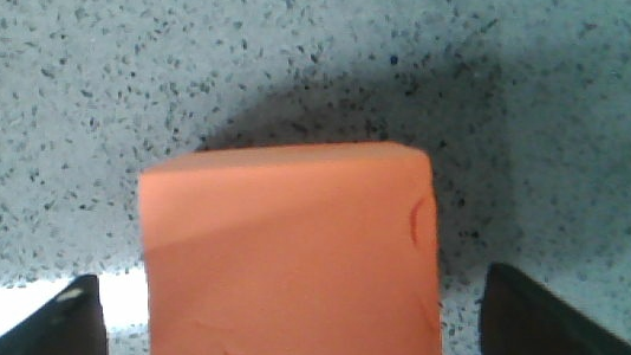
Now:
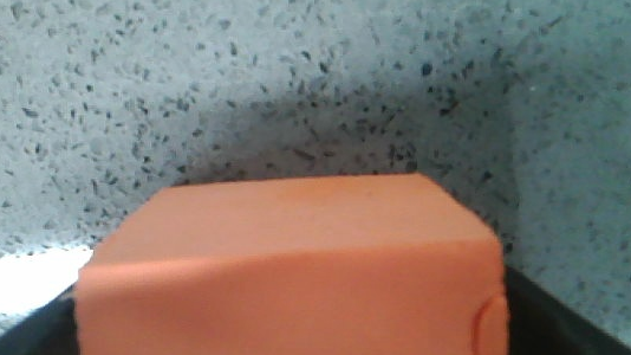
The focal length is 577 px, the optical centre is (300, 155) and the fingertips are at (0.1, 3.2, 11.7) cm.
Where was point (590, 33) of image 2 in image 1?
[519, 32]
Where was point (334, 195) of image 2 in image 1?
[320, 149]
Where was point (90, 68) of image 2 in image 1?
[134, 58]
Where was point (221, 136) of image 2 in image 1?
[234, 112]
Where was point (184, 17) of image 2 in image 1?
[207, 19]
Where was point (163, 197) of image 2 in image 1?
[188, 156]
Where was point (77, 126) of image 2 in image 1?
[122, 104]
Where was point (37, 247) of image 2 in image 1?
[88, 201]
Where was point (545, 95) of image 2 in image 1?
[486, 80]
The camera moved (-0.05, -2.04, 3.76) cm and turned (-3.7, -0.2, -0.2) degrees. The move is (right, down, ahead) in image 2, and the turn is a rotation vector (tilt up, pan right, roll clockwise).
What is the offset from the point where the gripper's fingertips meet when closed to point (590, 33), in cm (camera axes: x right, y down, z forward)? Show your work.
Same point in image 1: (519, 32)
Lens distortion: small
With the camera's turn undone = (519, 32) rotated by (3.7, 0.2, 0.2) degrees = (525, -7)
Shift in x = 525 - 590 = -65 px
Pixels from centre = 525 - 300 = 225 px
Depth = (focal length * move right - pixels from centre * move ahead) / shift = (577 * (-0.05) - 225 * 3.76) / (-65) = (-28.85 - 846) / (-65) = -874.85 / (-65) = 13.5 cm
Right of the camera = (x - centre x) * depth / focal length = (590 - 300) * 13.5 / 577 = 6.8 cm
Down from the camera = (y - centre y) * depth / focal length = (33 - 155) * 13.5 / 577 = -2.9 cm
From the fingertips = (right, down, depth) - fingertips = (6.8, -2.9, 13.5) - (0.1, 3.2, 11.7) = (6.7, -6.1, 1.8) cm
If I closed now, would that point be between the fingertips? no
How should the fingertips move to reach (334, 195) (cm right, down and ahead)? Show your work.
Same point in image 1: (320, 149)
Lens distortion: small
With the camera's turn undone = (320, 149) rotated by (3.7, 0.2, 0.2) degrees = (322, 112)
Shift in y = 112 - 195 = -83 px
Pixels from centre = 112 - 155 = -43 px
Depth = (focal length * move down - pixels from centre * move ahead) / shift = (577 * (-2.04) - (-43) * 3.76) / (-83) = (-1177.08 - (-161.68)) / (-83) = -1015.4 / (-83) = 12.2 cm
Right of the camera = (x - centre x) * depth / focal length = (334 - 300) * 12.2 / 577 = 0.7 cm
Down from the camera = (y - centre y) * depth / focal length = (195 - 155) * 12.2 / 577 = 0.8 cm
From the fingertips = (right, down, depth) - fingertips = (0.7, 0.8, 12.2) - (0.1, 3.2, 11.7) = (0.6, -2.4, 0.5) cm
If I closed now, would that point be between the fingertips? no
